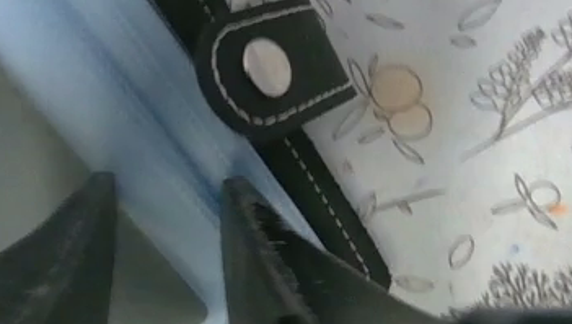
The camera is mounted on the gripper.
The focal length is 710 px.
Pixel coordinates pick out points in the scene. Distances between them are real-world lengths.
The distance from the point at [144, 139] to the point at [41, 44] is three centimetres.
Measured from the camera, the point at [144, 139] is fourteen centimetres away.
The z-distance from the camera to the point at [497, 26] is fifteen centimetres.
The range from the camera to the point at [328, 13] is fifteen centimetres.
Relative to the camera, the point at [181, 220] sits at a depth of fifteen centimetres.
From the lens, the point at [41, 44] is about fourteen centimetres away.
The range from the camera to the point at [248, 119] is eleven centimetres.
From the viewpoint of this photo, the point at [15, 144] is fourteen centimetres away.
